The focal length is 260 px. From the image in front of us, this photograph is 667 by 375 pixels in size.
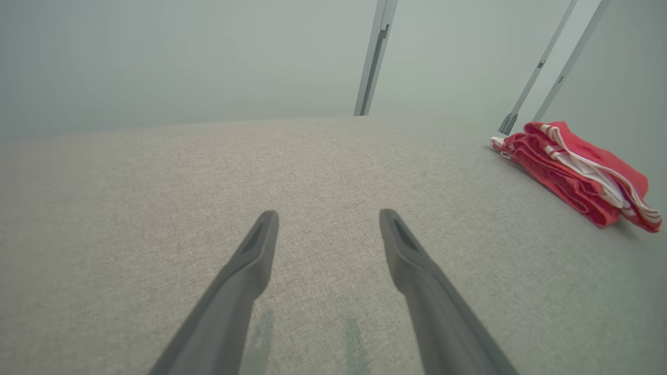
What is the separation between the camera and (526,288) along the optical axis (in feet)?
0.63

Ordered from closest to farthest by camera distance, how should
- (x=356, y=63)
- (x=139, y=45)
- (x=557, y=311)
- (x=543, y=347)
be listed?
1. (x=543, y=347)
2. (x=557, y=311)
3. (x=139, y=45)
4. (x=356, y=63)

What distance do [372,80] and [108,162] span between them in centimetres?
68.8

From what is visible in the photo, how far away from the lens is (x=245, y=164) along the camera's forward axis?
0.823 ft

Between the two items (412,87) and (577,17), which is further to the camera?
(577,17)

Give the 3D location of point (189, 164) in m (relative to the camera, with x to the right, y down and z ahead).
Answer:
(-0.132, -0.016, 0.238)

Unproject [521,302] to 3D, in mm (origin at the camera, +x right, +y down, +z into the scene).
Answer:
(137, 88, 181)

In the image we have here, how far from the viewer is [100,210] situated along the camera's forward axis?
0.580 feet

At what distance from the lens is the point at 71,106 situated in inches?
17.32

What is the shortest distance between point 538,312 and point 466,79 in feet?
3.16

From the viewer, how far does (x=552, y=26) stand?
987 millimetres

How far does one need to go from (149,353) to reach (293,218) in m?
0.11

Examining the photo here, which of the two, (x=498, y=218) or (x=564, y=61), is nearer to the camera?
(x=498, y=218)

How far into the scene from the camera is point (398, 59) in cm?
76.6

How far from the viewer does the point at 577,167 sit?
1.002 ft

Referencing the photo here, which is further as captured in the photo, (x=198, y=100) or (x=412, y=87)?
(x=412, y=87)

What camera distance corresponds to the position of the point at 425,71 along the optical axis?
0.83m

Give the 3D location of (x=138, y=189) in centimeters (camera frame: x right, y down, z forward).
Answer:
(-15.2, 0.6, 20.0)

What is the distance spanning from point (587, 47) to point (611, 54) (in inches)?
3.59

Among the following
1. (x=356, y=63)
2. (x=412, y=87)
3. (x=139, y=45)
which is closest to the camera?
(x=139, y=45)

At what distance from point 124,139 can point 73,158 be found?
0.163ft

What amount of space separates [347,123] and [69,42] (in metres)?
0.47

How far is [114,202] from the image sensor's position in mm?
185
